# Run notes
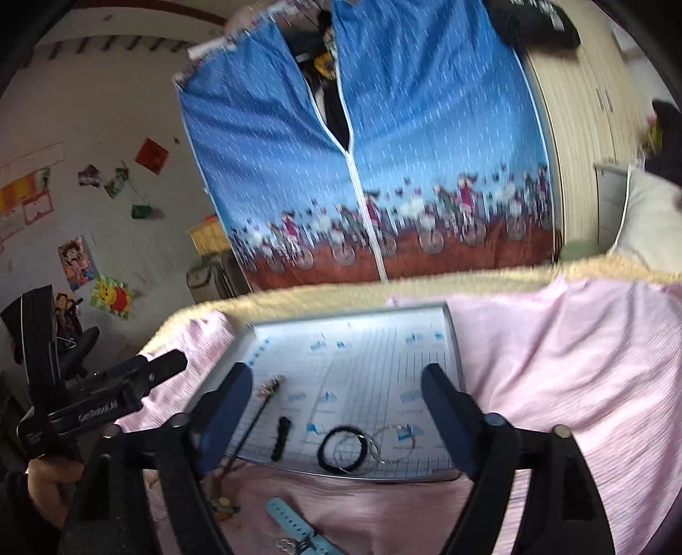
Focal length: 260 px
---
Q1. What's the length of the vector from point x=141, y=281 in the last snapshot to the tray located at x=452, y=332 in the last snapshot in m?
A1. 2.318 m.

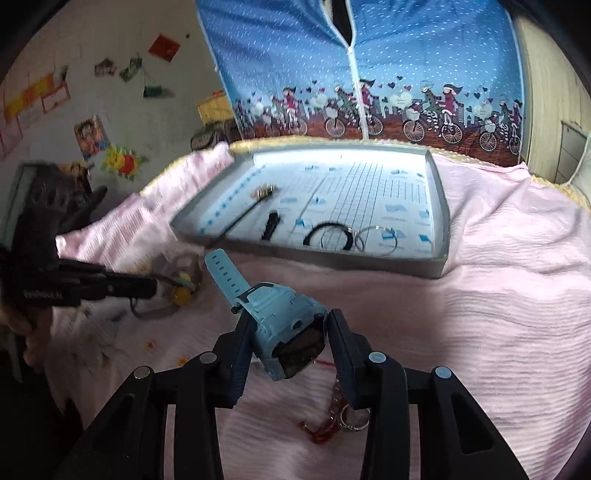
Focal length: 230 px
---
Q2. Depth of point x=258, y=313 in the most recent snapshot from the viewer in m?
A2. 0.104 m.

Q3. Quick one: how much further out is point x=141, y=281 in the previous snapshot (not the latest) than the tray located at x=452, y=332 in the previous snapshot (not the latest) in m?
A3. 1.463 m.

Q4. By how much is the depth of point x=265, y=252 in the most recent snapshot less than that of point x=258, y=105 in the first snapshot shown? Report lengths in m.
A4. 0.625 m.

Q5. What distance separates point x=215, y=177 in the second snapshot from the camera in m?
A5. 0.375 m.

